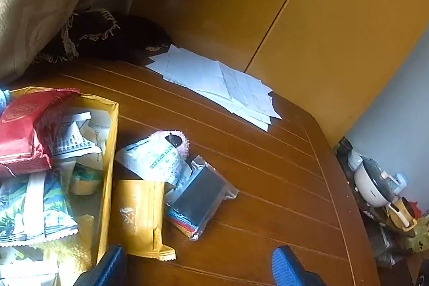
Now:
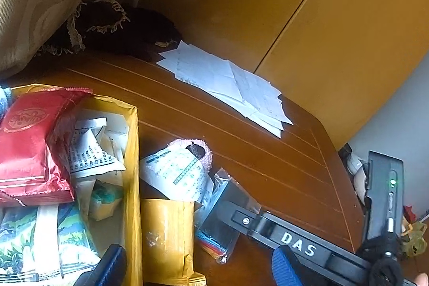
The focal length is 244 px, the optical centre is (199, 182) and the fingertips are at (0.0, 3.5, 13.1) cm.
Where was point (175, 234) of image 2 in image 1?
[146, 209]
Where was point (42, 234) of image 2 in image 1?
[31, 203]
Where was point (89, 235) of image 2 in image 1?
[68, 204]
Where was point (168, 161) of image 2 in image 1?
[146, 149]
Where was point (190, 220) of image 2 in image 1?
[160, 197]
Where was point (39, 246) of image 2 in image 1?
[28, 213]
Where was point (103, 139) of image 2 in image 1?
[88, 131]
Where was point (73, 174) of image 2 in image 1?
[57, 156]
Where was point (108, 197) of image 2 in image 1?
[87, 176]
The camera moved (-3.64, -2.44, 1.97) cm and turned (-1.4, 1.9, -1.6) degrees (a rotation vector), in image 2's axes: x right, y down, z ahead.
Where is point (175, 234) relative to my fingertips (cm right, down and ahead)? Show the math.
Match in image 1: (146, 209)
Lens distortion: small
With the camera's turn undone = (146, 209) rotated by (1.4, -1.9, 1.6) degrees = (137, 202)
Disparity in x = 137 − 175 = -38 px
Pixels from centre = 137 − 199 = -62 px
Depth = (focal length × move right − pixels from centre × move ahead) / disparity = (244 × (-3.64) − (-62) × 1.97) / (-38) = (-888.16 − (-122.14)) / (-38) = -766.02 / (-38) = 20.2 cm
Right of the camera = (x − centre x) × depth / focal length = (175 − 199) × 20.2 / 244 = -2.0 cm
Down from the camera = (y − centre y) × depth / focal length = (234 − 182) × 20.2 / 244 = 4.3 cm
From the fingertips = (right, down, depth) − fingertips = (-2.0, 4.3, 20.2) − (0.0, 3.5, 13.1) = (-2.0, 0.8, 7.1) cm
Between the fingers? no
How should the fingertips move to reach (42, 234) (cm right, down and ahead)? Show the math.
Match in image 1: (31, 203)
Lens distortion: too large to triangulate
Estimated depth ≈ 11.5 cm
Right of the camera ≈ -8.8 cm
Down from the camera ≈ 2.9 cm
From the fingertips = (right, down, depth) − fingertips = (-8.8, 2.9, 11.5) − (0.0, 3.5, 13.1) = (-8.8, -0.6, -1.6) cm
Between the fingers? no
